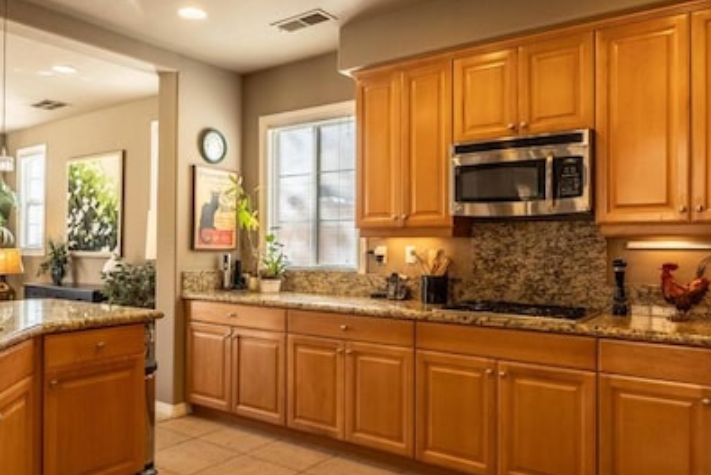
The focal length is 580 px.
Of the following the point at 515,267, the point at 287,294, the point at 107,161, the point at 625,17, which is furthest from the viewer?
the point at 107,161

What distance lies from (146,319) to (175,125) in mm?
1751

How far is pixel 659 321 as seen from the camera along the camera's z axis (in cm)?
280

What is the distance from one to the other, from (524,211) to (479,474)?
1.33 metres

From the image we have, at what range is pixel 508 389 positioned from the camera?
282cm

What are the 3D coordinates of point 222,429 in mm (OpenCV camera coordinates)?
(-897, 1281, 3844)

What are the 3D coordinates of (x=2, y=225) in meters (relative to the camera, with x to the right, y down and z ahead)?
(-4.33, -0.14, 6.86)

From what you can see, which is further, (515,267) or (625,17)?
(515,267)

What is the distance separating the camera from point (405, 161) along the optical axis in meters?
3.46

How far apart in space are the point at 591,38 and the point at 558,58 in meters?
0.16

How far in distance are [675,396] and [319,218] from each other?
257 centimetres

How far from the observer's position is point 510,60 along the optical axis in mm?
3115

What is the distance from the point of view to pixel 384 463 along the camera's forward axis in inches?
131

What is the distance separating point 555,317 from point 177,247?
8.32 feet

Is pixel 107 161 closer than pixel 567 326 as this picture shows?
No

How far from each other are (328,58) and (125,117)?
107 inches

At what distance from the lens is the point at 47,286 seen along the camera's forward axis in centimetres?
584

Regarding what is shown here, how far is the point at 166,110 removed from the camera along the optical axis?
4134 mm

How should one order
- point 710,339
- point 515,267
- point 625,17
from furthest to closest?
point 515,267 > point 625,17 > point 710,339

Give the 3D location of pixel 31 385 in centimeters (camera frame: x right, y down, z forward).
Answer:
(-136, 62, 235)

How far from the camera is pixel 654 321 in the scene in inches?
110

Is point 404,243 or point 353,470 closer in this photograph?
point 353,470

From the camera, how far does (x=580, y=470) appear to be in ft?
8.69
